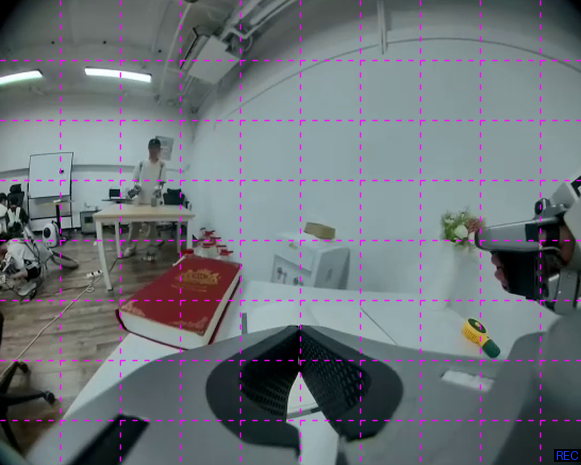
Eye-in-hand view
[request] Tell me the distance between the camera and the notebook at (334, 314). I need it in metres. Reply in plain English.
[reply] The notebook at (334, 314) has a depth from the camera of 0.36 metres.
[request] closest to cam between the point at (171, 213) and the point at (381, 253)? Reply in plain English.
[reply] Between the point at (171, 213) and the point at (381, 253), the one that comes first in depth is the point at (381, 253).
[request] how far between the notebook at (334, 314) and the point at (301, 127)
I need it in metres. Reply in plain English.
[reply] Measured point to point, the notebook at (334, 314) and the point at (301, 127) are 1.24 metres apart.
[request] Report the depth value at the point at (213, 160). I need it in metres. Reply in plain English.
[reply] The picture puts the point at (213, 160) at a depth of 2.39 metres.
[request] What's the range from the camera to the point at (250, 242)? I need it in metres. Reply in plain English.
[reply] In camera coordinates, the point at (250, 242) has a depth of 1.56 metres.
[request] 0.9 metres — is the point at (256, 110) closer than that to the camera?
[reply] no
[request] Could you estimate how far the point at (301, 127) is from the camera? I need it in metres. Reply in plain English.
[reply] In camera coordinates, the point at (301, 127) has a depth of 1.10 metres.
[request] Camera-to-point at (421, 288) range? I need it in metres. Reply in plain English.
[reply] The estimated depth of the point at (421, 288) from the camera is 0.58 metres.
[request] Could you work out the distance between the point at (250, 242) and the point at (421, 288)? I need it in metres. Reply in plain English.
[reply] The segment joining the point at (250, 242) and the point at (421, 288) has a length of 1.41 metres.
